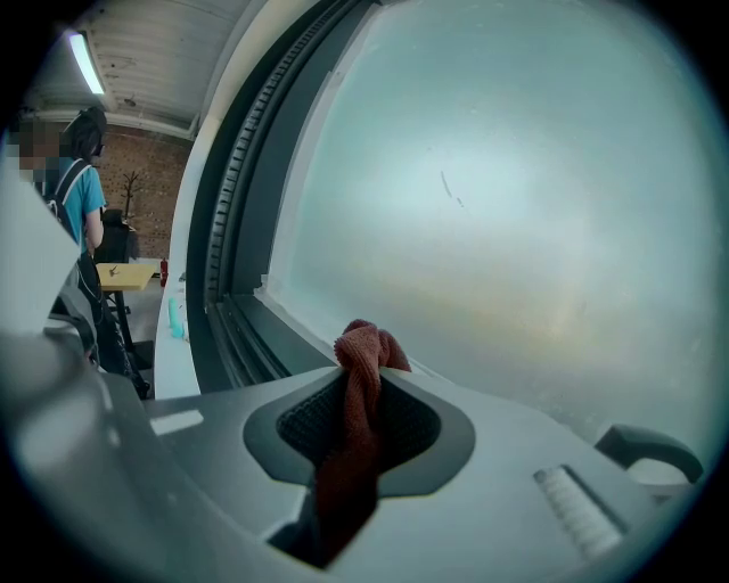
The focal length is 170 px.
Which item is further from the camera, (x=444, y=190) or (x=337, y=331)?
(x=337, y=331)

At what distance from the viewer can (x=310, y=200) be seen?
18.7 cm

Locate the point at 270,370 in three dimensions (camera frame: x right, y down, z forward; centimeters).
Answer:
(-7.4, 6.7, 11.7)

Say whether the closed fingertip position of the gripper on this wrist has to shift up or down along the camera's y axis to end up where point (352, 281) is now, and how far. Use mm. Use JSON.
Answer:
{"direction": "up", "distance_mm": 56}

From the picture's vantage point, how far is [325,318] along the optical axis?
0.168m

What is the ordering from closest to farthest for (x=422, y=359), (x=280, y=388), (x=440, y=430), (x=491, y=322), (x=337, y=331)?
(x=440, y=430), (x=280, y=388), (x=491, y=322), (x=422, y=359), (x=337, y=331)

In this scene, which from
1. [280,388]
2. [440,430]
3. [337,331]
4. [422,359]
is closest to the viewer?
[440,430]

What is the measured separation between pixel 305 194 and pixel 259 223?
3.19 inches

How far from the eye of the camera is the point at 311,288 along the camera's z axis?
0.595 feet

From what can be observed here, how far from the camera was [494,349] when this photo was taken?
0.276 ft

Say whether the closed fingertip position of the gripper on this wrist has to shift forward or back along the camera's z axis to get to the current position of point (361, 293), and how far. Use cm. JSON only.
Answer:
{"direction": "forward", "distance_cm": 3.5}

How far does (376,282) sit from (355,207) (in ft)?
0.234

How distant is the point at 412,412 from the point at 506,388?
65 millimetres

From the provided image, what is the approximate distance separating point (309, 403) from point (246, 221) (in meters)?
0.232

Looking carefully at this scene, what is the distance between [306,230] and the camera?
18.8 cm

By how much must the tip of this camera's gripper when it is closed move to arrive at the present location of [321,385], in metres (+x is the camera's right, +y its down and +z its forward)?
(-0.014, -0.004, -0.030)

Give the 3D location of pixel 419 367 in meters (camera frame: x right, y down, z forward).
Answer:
(0.039, 0.057, 0.110)

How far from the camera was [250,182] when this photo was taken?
182 millimetres

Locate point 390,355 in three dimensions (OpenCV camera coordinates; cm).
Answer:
(1.6, 4.5, 10.4)

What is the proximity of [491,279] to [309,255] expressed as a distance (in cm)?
17.0

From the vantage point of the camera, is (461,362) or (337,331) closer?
(461,362)

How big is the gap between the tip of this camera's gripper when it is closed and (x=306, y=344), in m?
0.074

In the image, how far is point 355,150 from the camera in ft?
0.485

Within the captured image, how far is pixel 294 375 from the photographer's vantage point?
0.118 metres

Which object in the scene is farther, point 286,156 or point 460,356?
point 286,156

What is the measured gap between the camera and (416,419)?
0.064 meters

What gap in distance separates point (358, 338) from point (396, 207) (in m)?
0.098
